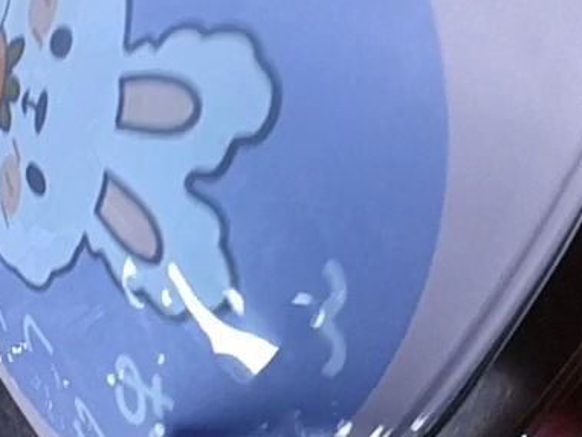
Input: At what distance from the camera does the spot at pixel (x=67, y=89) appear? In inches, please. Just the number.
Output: 4.0
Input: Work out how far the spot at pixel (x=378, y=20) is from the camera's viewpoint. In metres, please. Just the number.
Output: 0.065
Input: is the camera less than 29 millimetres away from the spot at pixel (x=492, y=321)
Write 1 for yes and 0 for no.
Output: 0
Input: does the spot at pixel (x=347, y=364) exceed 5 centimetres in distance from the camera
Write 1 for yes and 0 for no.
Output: 1
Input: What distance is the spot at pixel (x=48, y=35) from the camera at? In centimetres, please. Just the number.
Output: 10.5
